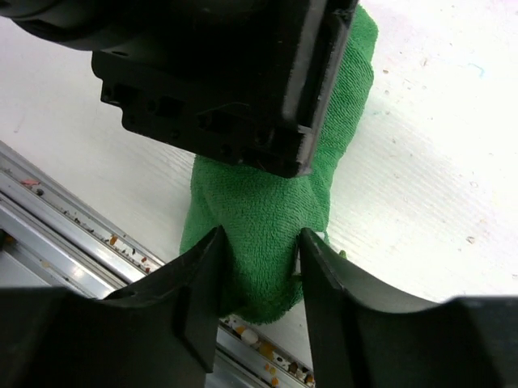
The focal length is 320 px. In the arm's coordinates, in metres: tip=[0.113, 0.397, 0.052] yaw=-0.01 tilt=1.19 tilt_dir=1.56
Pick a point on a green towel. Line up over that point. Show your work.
Green towel: at (263, 209)
Spot straight below the gripper: (262, 237)
Gap right in the image ~ 0.000 m
Gap up in the image ~ 0.007 m
Image right, in the arm's axes = (cos(yaw), sin(yaw)) = (cos(-0.01), sin(-0.01)) = (1.000, -0.010)
Image up, in the arm's axes = (-sin(yaw), cos(yaw)) = (0.010, 1.000)
Move = gap right * image right + gap up * image up = 0.000 * (1.000, -0.010) + 0.007 * (0.010, 1.000) = (0.000, 0.007) m
Goal = tip + move = (0.113, 0.397) + (0.000, 0.007) = (0.113, 0.404) m
Distance to move = sqrt(0.000**2 + 0.007**2) = 0.007 m
Already lined up (within 0.02 m)? 0.007 < 0.02, so yes
